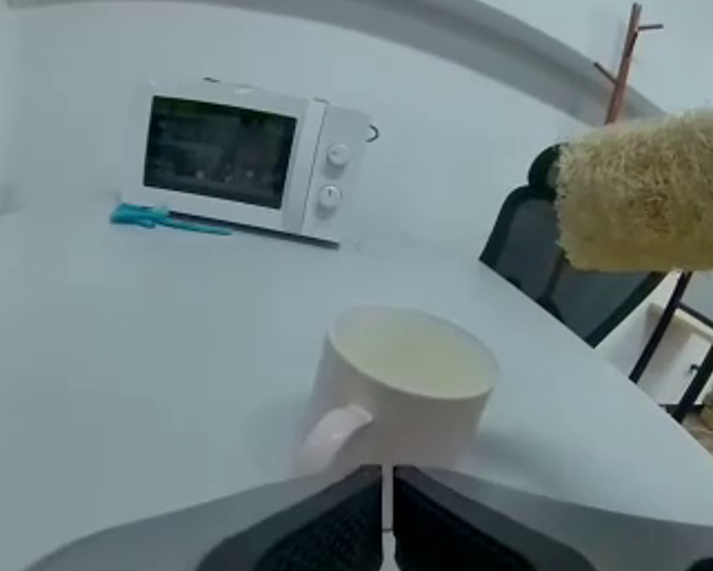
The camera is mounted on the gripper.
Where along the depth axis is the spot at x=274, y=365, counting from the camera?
around 25.8 cm
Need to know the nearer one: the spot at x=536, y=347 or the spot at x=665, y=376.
the spot at x=536, y=347
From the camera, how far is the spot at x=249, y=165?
around 56.1 cm
